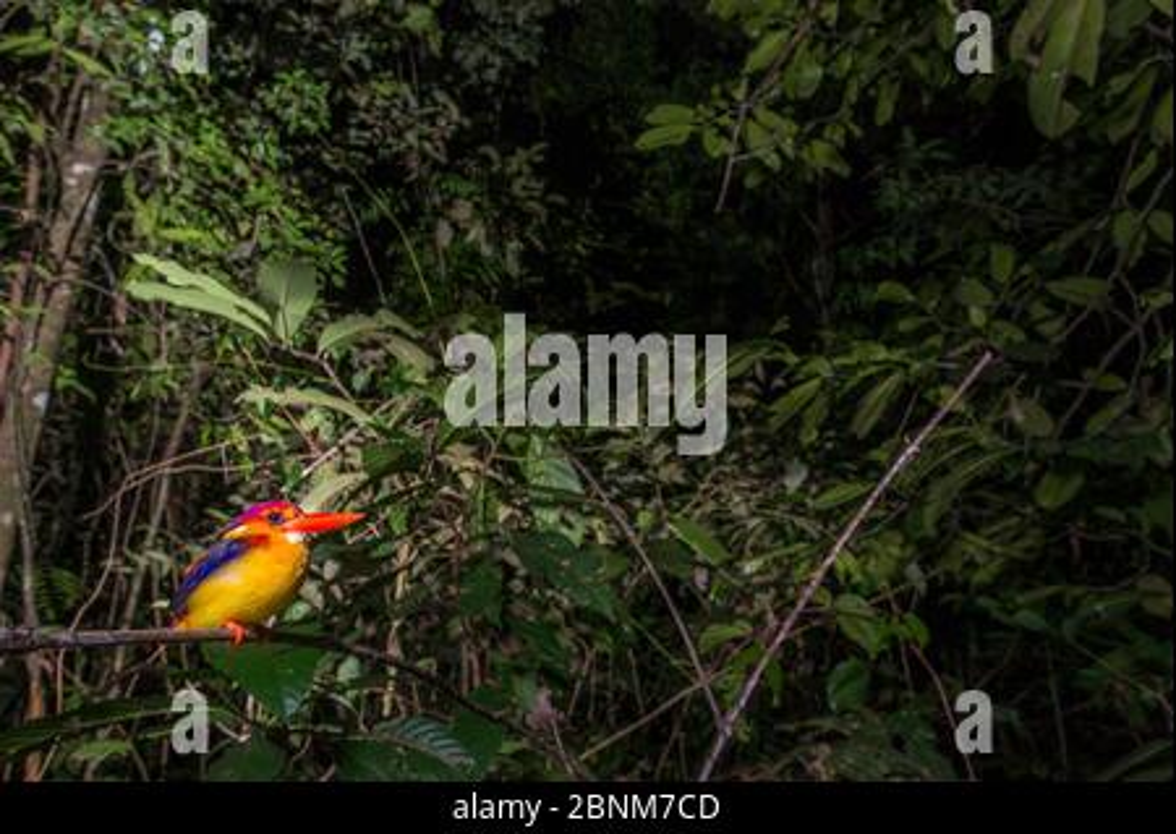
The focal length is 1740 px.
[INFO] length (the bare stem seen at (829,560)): 311 millimetres
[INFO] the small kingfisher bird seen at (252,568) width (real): 59 millimetres
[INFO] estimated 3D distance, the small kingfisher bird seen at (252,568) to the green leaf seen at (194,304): 168 millimetres
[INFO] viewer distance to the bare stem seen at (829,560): 1096 millimetres
